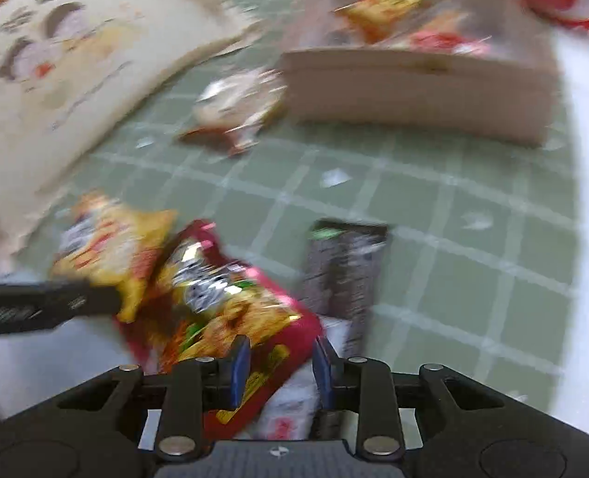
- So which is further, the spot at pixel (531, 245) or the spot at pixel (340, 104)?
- The spot at pixel (340, 104)
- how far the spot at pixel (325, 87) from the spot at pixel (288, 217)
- 102 mm
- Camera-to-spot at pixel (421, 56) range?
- 191 mm
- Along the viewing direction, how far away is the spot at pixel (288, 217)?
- 226 mm
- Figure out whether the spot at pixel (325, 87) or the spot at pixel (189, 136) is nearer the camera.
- The spot at pixel (325, 87)
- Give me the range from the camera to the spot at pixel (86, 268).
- 212 mm
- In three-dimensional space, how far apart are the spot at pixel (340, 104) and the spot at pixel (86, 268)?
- 221 mm
